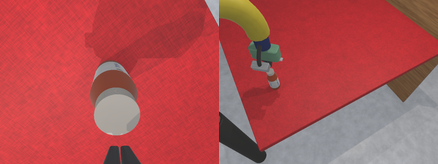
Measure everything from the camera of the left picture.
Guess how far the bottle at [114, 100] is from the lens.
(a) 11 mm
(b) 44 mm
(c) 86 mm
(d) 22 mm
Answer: c
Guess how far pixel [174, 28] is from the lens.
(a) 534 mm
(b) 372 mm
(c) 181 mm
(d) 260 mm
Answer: c
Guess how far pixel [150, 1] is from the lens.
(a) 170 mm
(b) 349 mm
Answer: a
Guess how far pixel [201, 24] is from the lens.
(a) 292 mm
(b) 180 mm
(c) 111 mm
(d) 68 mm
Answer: b
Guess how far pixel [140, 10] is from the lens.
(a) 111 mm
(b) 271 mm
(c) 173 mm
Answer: c
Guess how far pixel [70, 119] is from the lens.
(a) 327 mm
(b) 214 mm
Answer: b
